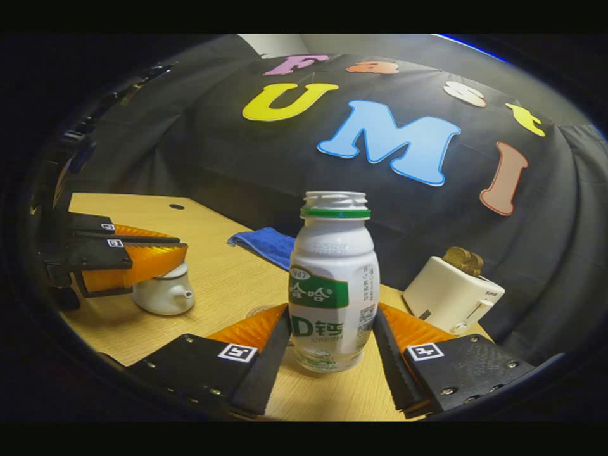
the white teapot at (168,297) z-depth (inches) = 6.1
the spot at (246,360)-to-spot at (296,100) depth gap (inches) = 20.8
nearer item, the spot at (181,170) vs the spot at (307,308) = spot at (307,308)
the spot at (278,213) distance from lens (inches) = 25.0
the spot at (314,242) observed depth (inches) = 4.3
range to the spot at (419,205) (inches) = 18.6
